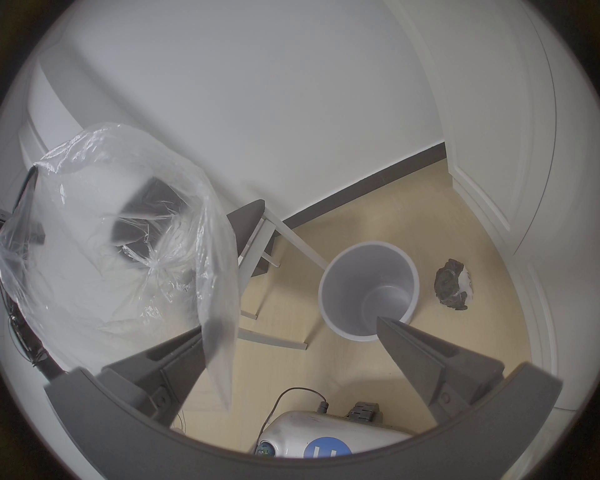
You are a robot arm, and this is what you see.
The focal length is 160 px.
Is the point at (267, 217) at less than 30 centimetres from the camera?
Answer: Nope.
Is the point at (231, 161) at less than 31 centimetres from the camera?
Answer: Nope.
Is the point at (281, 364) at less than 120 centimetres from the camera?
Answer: Yep.
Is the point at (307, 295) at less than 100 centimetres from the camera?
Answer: Yep.
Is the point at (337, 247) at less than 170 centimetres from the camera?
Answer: Yep.
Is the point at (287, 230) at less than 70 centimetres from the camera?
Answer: Yep.
